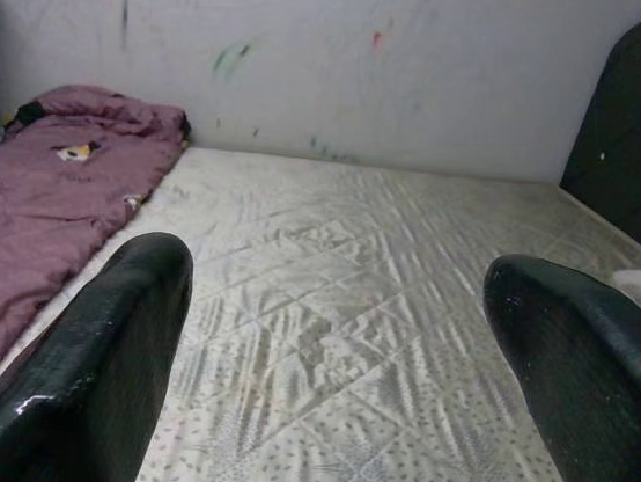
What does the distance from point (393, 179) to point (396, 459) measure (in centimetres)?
94.7

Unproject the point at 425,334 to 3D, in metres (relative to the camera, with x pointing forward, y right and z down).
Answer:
(0.755, 0.167, 0.150)

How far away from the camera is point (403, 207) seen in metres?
1.200

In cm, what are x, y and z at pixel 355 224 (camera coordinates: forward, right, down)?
(107.8, 8.0, -3.8)

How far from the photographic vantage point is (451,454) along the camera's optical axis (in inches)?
21.89

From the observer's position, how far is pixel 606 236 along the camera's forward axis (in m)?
1.217

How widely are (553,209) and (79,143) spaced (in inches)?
51.15

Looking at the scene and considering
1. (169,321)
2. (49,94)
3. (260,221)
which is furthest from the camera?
(49,94)

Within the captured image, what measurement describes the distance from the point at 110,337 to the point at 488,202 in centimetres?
135.1

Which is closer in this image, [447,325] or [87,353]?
[87,353]

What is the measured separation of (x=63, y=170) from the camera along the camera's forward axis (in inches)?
41.44

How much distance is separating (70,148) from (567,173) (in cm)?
143.6

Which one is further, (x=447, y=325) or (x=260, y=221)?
(x=260, y=221)

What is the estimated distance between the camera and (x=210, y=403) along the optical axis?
1.888 ft

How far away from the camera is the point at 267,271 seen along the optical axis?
851mm

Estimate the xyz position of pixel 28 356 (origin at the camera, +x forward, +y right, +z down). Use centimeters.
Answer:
(6.1, -3.9, 1.5)

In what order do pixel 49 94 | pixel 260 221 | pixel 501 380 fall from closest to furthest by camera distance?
pixel 501 380 < pixel 260 221 < pixel 49 94

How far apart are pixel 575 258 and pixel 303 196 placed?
65.2 cm

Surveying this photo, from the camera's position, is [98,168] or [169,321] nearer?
[169,321]

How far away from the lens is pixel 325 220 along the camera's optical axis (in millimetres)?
1068

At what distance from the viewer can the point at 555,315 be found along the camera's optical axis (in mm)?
78

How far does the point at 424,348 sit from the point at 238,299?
304mm

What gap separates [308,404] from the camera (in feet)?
1.949
